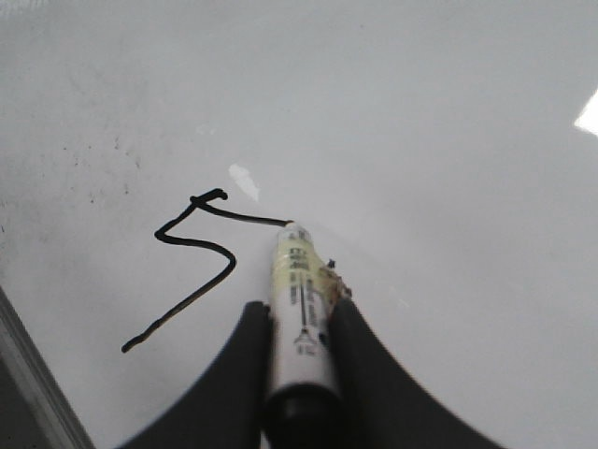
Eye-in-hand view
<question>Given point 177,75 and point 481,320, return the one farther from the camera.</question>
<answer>Point 177,75</answer>
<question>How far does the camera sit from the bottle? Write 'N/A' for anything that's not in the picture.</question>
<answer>N/A</answer>
